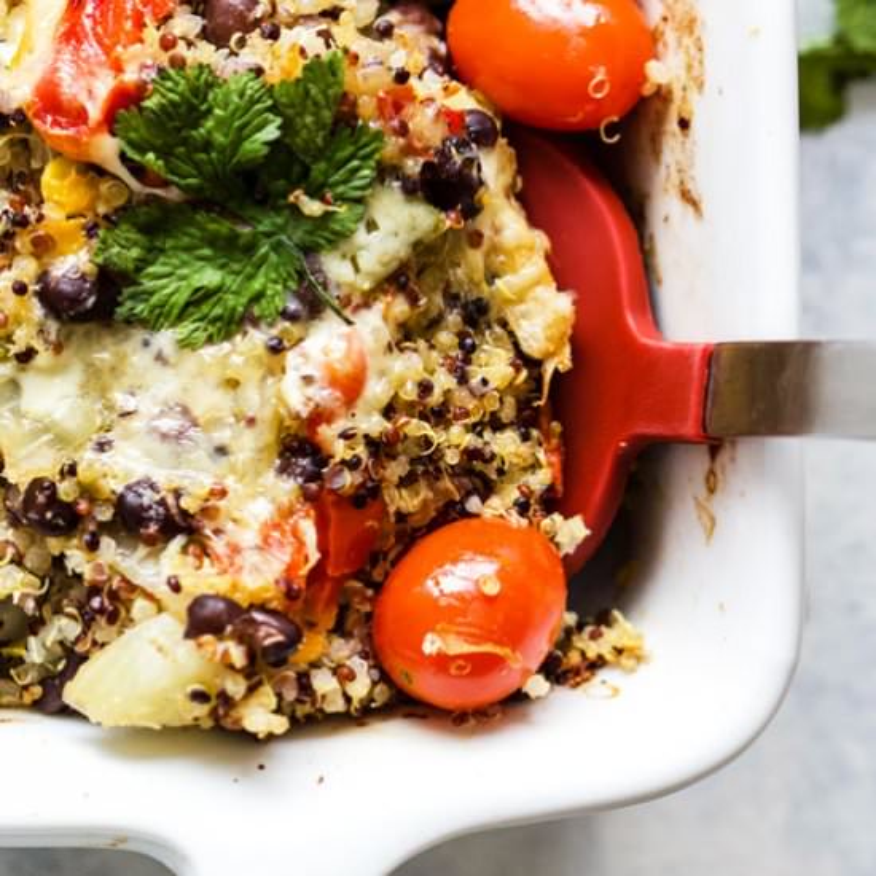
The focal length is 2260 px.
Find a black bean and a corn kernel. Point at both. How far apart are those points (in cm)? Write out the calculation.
Black bean: at (77, 295), depth ≈ 30.7 cm
Corn kernel: at (69, 187), depth ≈ 31.2 cm
Difference in the image plane ≈ 1.5 cm
Depth difference = 31.2 - 30.7 = 0.5 cm
Distance = √(difference in the image plane² + depth difference²) = √(1.5² + 0.5²) = 1.6 cm
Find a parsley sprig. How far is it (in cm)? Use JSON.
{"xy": [234, 196], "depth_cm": 31.1}
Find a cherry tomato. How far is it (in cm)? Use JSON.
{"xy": [470, 613], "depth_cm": 30.8}
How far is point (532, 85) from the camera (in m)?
0.322
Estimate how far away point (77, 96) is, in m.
0.307
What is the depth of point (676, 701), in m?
0.315
